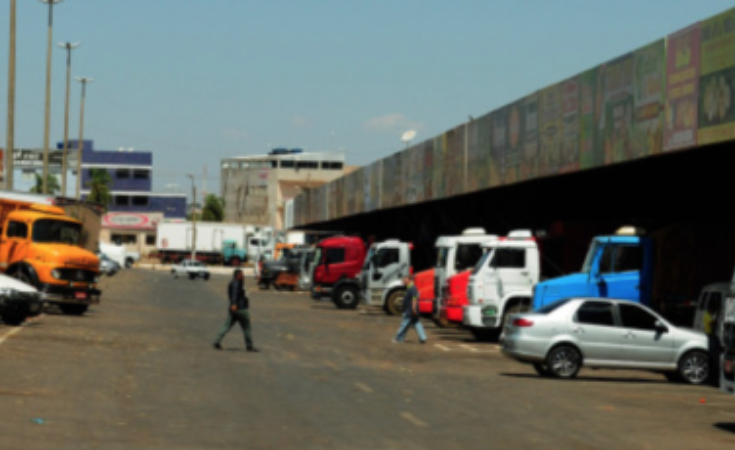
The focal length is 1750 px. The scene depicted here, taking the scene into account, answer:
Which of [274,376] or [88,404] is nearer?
[88,404]

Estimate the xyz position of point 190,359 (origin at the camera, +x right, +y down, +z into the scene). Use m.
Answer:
(-3.57, 2.71, 35.77)

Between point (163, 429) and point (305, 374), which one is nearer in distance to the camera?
point (163, 429)

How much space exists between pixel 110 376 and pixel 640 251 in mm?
14248

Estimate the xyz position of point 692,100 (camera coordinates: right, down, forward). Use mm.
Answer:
(7286, -2779, 38700)

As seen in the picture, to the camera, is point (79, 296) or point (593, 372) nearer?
point (593, 372)

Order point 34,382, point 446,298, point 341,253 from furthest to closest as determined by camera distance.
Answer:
point 341,253 → point 446,298 → point 34,382

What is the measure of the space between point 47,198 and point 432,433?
36.9 m

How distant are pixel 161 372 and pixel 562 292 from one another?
11.8 meters

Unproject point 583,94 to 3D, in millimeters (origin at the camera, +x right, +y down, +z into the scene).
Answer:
(6070, -3656, 48787)

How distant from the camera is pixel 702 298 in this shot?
3303cm

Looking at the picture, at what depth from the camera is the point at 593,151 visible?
47.5 metres

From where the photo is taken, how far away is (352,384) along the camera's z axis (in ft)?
96.6

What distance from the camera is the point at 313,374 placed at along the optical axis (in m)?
31.8

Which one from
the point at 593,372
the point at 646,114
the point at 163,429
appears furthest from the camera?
the point at 646,114

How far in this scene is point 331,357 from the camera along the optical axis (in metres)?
38.0

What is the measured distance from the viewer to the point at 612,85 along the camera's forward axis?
45782 mm

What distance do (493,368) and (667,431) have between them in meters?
13.0

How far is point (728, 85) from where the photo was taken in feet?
119

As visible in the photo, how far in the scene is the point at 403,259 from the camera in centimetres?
6592

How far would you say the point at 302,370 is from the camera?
3289cm

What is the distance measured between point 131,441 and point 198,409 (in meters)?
4.38

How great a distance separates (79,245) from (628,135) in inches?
779
